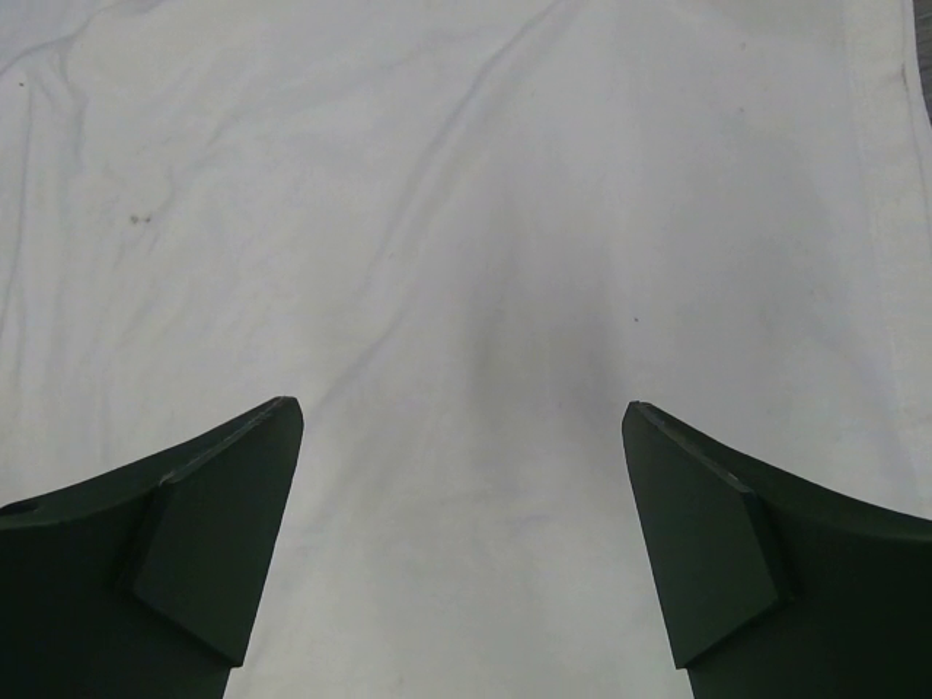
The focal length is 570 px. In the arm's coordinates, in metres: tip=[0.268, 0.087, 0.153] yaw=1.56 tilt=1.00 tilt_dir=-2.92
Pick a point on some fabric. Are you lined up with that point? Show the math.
Fabric: pixel (471, 226)
Going straight down, the gripper lands at: (555, 409)
Offset right in the picture ≈ -0.042 m
Offset up in the picture ≈ 0.094 m
Picture right, in the arm's axes = (cos(yaw), sin(yaw)) = (cos(1.56), sin(1.56)) = (0.011, 1.000)
Picture up, in the arm's axes = (-sin(yaw), cos(yaw)) = (-1.000, 0.011)
Move = offset right × picture right + offset up × picture up = -0.042 × (0.011, 1.000) + 0.094 × (-1.000, 0.011) = (-0.094, -0.041) m
New position = tip + move = (0.268, 0.087) + (-0.094, -0.041) = (0.174, 0.046) m
Length of the move = √((-0.094)² + (-0.041)²) = 0.103 m
Lined up (within 0.02 m)? 0.103 ≥ 0.02, so no
